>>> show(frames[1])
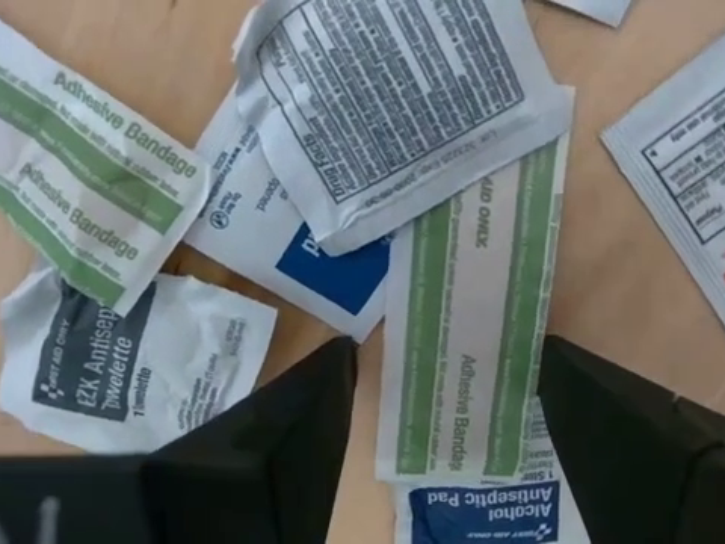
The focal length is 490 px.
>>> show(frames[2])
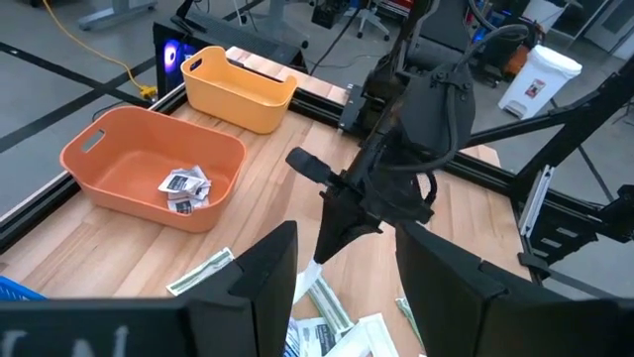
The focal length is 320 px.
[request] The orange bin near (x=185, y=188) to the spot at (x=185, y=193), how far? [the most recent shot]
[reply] Roughly 0.7 cm in a straight line.
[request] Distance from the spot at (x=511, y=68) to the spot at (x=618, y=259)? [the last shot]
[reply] The distance is about 234.1 cm.
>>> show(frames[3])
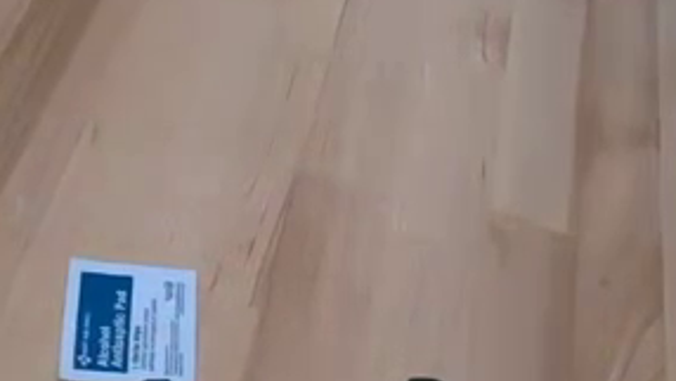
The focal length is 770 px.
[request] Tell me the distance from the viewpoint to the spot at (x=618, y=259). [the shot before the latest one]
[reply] Roughly 206.2 cm from the viewpoint.
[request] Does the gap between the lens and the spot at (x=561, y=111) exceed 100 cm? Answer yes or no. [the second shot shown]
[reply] No.
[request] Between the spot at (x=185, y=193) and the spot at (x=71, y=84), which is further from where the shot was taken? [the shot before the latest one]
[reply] Probably the spot at (x=71, y=84).
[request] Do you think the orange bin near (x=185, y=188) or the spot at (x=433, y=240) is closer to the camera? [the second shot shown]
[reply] Pretty sure it's the spot at (x=433, y=240).
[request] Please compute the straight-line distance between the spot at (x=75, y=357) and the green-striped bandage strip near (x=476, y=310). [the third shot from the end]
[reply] That's roughly 8.7 cm.
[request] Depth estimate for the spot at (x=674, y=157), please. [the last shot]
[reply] That's 43.7 cm.
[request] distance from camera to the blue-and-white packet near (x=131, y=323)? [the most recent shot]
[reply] The depth is 27.7 cm.
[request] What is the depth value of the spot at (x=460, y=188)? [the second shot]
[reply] Estimated at 69.1 cm.
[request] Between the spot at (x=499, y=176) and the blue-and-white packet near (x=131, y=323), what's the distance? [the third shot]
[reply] approx 19.5 cm
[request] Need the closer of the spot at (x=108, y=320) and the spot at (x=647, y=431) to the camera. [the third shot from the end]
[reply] That's the spot at (x=647, y=431).
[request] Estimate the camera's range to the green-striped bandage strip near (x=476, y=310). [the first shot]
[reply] 10.1 cm from the camera.
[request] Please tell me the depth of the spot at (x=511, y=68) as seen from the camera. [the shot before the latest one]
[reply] Roughly 357.7 cm from the viewpoint.
